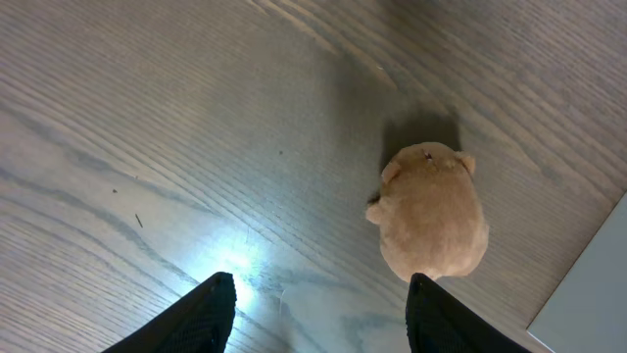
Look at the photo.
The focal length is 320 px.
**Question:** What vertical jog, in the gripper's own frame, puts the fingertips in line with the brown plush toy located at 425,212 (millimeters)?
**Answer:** 46 mm down

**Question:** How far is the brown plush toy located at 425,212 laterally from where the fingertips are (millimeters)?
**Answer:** 76 mm right

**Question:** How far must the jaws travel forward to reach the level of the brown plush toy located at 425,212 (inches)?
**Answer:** 4.6 in

